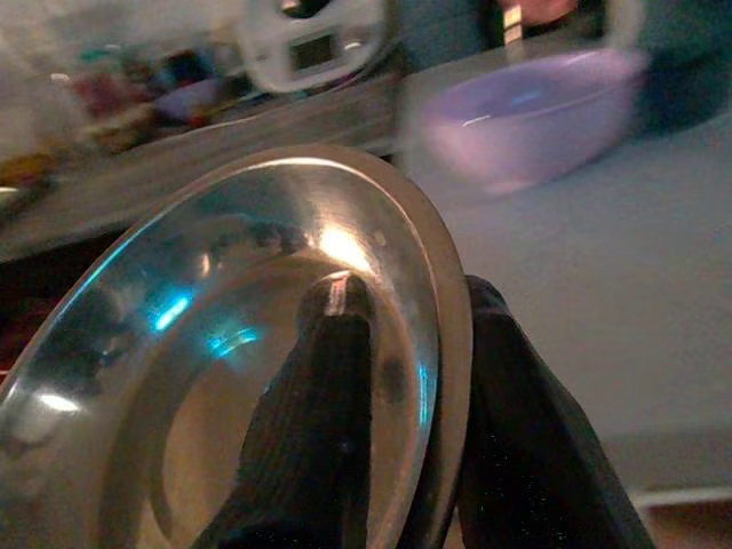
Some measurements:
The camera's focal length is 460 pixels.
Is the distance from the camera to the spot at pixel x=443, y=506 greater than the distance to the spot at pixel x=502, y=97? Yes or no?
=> no
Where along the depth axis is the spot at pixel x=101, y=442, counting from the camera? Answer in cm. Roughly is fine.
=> 15
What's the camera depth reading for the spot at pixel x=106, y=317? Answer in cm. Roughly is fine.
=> 16
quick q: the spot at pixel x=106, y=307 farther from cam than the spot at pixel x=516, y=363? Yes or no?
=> yes
